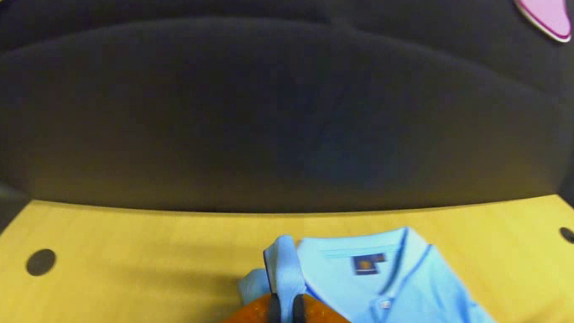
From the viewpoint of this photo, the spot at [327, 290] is 240 mm away.
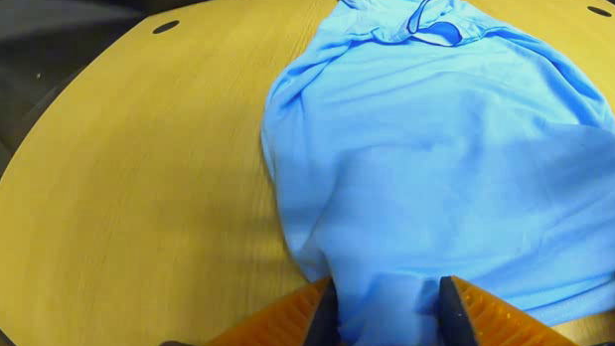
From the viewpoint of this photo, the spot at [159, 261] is 189 mm away.
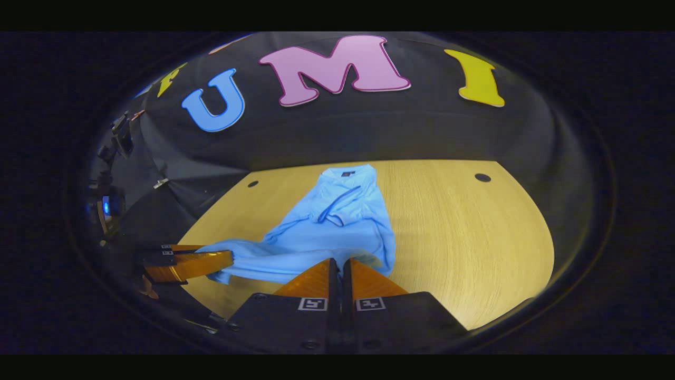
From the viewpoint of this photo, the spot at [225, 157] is 650 mm away.
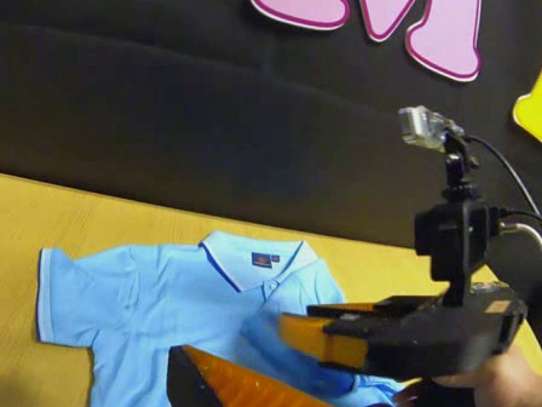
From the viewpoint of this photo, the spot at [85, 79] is 376 mm away.
